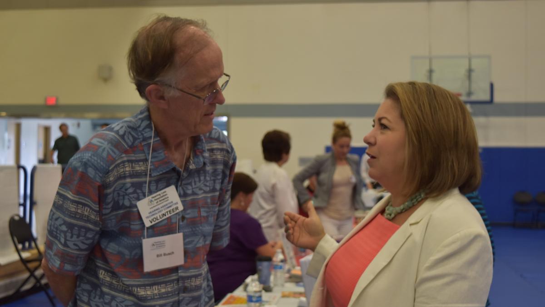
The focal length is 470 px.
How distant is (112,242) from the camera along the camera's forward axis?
1.29 m

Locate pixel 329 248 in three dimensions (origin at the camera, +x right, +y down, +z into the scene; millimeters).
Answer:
(204, 338, 1700)

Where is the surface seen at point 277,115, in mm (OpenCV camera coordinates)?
(100, -801, 9969)

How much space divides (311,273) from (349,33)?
8819mm

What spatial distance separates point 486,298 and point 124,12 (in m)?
10.5

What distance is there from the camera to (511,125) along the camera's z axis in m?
9.81

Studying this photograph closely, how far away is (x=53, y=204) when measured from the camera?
4.02 feet

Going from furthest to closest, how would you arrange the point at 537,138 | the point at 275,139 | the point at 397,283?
the point at 537,138 > the point at 275,139 > the point at 397,283

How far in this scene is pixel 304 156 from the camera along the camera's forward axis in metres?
9.90

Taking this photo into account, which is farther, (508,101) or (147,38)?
(508,101)

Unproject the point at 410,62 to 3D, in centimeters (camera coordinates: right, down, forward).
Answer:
(286, -187, 983)

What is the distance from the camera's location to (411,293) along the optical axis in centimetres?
119

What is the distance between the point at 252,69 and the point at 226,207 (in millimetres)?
8617

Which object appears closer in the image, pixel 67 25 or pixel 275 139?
pixel 275 139

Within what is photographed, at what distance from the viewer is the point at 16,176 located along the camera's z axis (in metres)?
5.09

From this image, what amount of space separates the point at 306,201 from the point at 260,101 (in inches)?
200

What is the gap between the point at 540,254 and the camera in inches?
278

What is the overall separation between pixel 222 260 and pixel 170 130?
1.91 m

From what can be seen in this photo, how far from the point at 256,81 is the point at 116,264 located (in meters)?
8.96

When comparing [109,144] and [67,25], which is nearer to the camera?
[109,144]

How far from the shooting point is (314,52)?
999 cm

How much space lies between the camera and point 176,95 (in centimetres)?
129

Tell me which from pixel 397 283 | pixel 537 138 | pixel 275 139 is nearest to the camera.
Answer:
pixel 397 283
